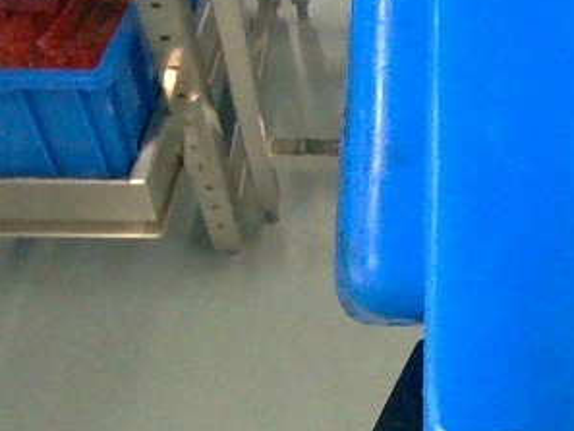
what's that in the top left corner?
It's a blue plastic bin with red stuff inside.
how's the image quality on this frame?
Soft, grainy and low-res
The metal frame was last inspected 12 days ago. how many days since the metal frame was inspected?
The metal frame was inspected 12 days ago.
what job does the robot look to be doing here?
Unclear, possibly moving bins or their contents
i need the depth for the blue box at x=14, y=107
About 41.2 inches.
